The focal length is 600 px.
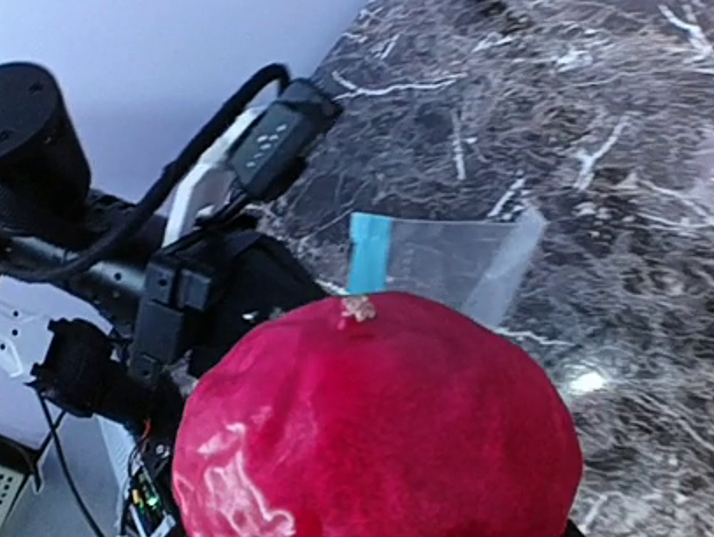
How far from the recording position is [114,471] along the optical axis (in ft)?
2.039

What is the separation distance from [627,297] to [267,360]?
31.0 cm

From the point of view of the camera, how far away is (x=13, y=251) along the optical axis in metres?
0.276

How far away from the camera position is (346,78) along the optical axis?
2.315 ft

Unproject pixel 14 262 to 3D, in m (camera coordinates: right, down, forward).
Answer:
(-0.178, -0.002, 0.279)

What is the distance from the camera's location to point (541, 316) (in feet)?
1.230

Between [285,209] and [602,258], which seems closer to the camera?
[602,258]

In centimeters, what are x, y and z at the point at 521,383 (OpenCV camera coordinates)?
(2.5, 1.7, 8.7)

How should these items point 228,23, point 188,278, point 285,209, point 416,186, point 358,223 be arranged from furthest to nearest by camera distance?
point 228,23 > point 285,209 > point 416,186 > point 358,223 > point 188,278

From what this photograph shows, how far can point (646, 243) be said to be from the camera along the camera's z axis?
34.7 centimetres

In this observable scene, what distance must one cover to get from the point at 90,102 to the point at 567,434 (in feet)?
2.410

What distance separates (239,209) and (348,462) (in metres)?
0.212

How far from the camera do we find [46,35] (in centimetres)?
62.5

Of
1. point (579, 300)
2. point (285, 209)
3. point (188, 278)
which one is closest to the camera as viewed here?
point (188, 278)

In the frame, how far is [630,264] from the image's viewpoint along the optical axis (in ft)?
1.140

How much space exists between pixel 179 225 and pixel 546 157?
29.2 centimetres

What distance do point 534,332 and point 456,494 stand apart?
0.317 m

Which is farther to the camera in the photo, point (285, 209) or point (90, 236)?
point (285, 209)

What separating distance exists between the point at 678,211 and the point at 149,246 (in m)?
0.308

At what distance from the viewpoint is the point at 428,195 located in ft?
1.659

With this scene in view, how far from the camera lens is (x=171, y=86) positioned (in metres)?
0.732

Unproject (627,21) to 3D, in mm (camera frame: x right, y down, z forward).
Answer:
(228, -207, 442)
